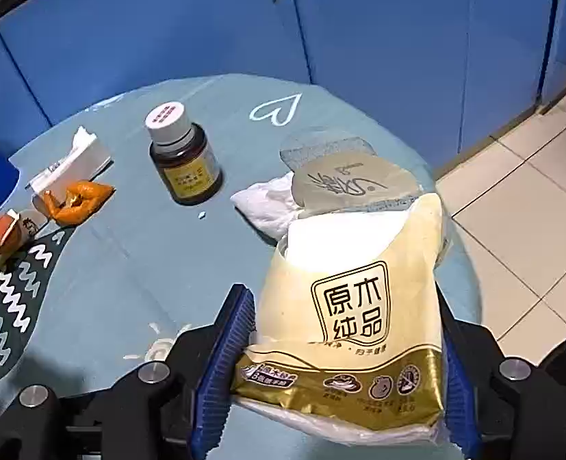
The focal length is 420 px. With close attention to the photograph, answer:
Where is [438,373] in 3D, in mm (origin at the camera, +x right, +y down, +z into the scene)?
(32, 31, 82)

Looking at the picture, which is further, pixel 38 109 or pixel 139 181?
pixel 38 109

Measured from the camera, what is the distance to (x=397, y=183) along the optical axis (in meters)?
0.119

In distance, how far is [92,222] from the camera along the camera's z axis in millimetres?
329

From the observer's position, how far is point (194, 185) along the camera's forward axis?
0.985 feet

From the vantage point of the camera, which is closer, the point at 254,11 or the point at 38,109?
the point at 38,109

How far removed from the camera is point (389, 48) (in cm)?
66.3

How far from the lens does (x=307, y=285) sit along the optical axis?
111 mm

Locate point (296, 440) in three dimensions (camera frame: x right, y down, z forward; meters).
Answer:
(0.004, 0.107, 0.195)

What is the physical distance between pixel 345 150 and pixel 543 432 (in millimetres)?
96

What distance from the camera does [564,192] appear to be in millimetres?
908

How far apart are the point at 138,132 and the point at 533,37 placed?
98.0cm

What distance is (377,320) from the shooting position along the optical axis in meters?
0.096

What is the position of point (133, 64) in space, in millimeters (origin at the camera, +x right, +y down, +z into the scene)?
(-194, -202, 479)

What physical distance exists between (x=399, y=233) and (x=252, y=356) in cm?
5.0

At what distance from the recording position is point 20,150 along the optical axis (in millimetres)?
453

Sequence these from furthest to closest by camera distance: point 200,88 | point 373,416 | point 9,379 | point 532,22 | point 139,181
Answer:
point 532,22 > point 200,88 > point 139,181 > point 9,379 > point 373,416

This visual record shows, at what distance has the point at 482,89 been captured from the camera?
0.875m

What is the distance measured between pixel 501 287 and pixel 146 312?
79.0 centimetres

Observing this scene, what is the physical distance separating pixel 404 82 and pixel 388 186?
699 mm

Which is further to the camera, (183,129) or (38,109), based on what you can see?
(38,109)

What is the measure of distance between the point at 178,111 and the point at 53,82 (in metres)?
0.287

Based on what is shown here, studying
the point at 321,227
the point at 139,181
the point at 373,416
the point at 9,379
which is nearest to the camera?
the point at 373,416
